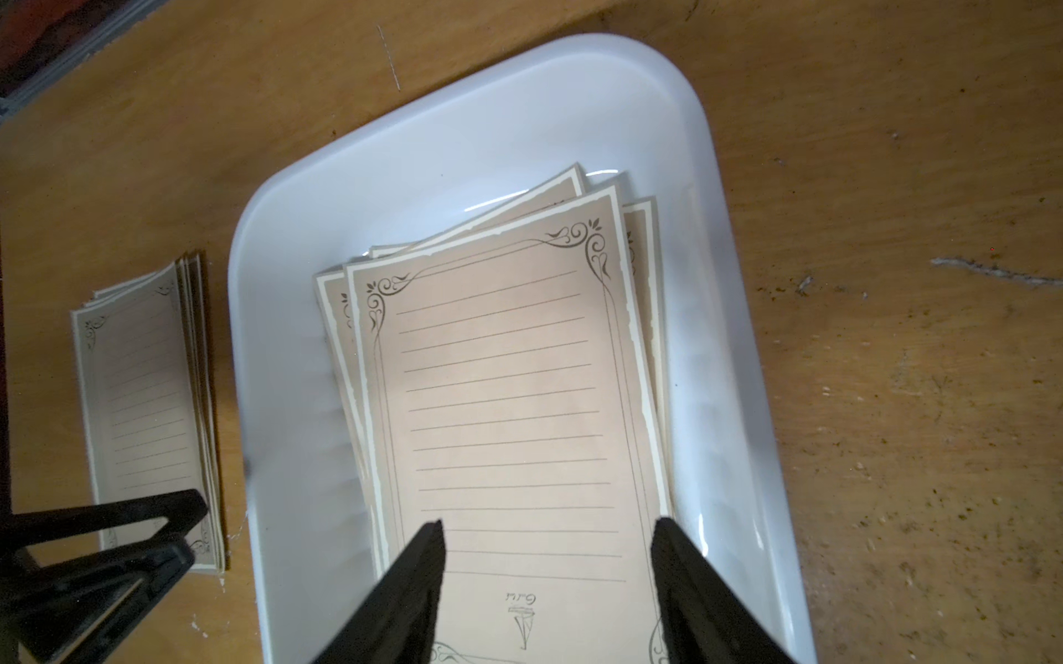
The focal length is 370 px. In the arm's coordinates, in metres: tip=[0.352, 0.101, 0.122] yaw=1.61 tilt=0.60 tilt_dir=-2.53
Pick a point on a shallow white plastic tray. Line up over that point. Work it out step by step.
Shallow white plastic tray: pixel (588, 100)
Spot straight below the gripper: (611, 440)
Gap right in the picture ≈ -0.002 m
Gap up in the picture ≈ 0.143 m
Picture right, in the arm's axes = (cos(yaw), sin(yaw)) = (cos(1.61), sin(1.61)) = (-0.039, 0.999)
Picture up, in the arm's axes = (-sin(yaw), cos(yaw)) = (-0.999, -0.039)
Move = gap right × picture right + gap up × picture up = -0.002 × (-0.039, 0.999) + 0.143 × (-0.999, -0.039) = (-0.143, -0.008) m
New position = tip + move = (0.352, 0.101) + (-0.143, -0.008) = (0.209, 0.093) m
Length of the move = √((-0.143)² + (-0.008)²) = 0.143 m
Already lined up (within 0.02 m)? 0.143 ≥ 0.02, so no
